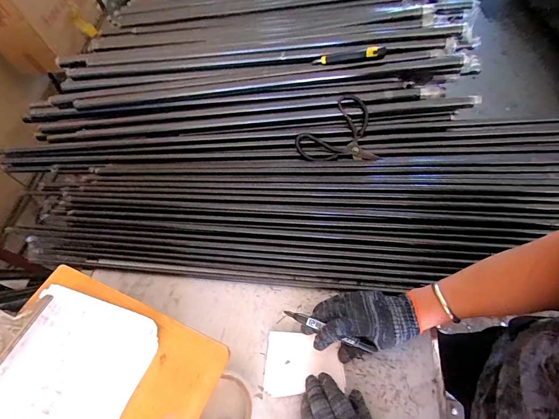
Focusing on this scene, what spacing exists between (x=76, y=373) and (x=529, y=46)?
104.72 inches

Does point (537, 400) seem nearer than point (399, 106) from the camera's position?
Yes

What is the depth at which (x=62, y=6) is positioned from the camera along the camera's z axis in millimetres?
1653

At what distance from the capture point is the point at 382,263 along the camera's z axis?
1.701 ft

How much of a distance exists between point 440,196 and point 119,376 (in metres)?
0.527

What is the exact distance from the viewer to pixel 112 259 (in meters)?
0.602

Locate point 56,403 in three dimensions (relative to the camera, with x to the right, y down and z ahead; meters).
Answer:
(-0.248, 0.218, 0.381)

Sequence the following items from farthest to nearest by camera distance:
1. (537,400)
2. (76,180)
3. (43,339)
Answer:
1. (76,180)
2. (43,339)
3. (537,400)

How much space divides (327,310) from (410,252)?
17.5 centimetres

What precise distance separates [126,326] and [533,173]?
0.674 m

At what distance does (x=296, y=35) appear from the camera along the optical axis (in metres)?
0.747

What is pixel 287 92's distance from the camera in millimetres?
705

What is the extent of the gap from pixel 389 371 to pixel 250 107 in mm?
568

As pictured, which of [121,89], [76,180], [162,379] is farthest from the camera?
[121,89]

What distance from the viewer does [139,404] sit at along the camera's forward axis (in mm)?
375

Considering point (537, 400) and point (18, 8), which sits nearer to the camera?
point (537, 400)

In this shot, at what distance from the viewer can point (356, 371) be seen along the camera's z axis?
45.3 cm

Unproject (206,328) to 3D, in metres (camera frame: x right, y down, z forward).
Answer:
(-0.115, 0.188, 0.520)

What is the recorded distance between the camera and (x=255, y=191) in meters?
0.598

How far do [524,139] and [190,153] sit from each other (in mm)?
682

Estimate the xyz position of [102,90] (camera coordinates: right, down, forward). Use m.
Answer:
(-0.397, -0.269, 0.758)

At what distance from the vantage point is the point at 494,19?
201.3 cm

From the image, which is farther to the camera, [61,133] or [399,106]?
[61,133]
